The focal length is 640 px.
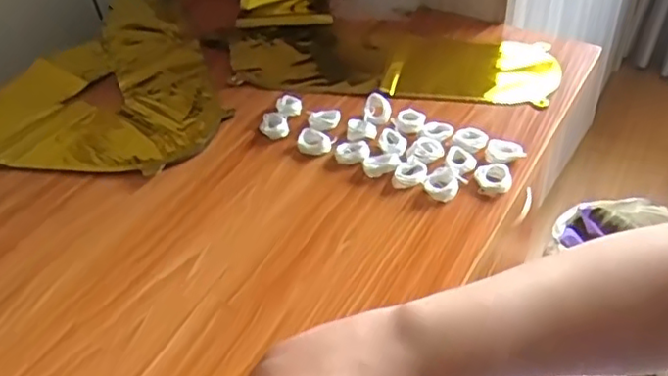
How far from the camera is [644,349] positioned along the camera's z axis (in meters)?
0.394

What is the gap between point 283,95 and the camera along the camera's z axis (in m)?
0.653

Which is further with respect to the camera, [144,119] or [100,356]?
[144,119]

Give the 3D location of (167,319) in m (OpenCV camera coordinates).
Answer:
(-0.123, 0.097, 0.469)

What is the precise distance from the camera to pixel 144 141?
2.028 ft

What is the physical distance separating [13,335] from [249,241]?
18.6 centimetres

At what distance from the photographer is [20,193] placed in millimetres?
581

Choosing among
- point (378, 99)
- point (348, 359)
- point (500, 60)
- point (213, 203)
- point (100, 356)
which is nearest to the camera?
point (348, 359)

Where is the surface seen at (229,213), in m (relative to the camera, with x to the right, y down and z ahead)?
(-0.089, 0.022, 0.548)

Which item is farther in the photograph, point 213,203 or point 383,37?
point 383,37

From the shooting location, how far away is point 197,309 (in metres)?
0.474

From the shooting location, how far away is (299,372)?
352 millimetres

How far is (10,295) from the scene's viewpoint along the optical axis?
0.498m

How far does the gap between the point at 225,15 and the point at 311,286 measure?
477 mm

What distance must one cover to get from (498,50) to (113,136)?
423 millimetres

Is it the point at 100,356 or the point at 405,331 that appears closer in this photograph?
the point at 405,331

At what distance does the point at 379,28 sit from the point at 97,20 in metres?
0.391

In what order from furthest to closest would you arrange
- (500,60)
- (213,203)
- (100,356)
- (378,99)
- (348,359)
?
(500,60), (378,99), (213,203), (100,356), (348,359)

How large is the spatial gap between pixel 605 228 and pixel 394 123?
32.46 inches

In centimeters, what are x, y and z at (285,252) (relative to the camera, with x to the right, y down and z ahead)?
(-3.9, 5.1, 51.2)

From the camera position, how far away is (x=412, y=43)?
0.765m

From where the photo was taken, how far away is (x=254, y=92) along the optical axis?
2.206 feet

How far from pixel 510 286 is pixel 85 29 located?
0.699m
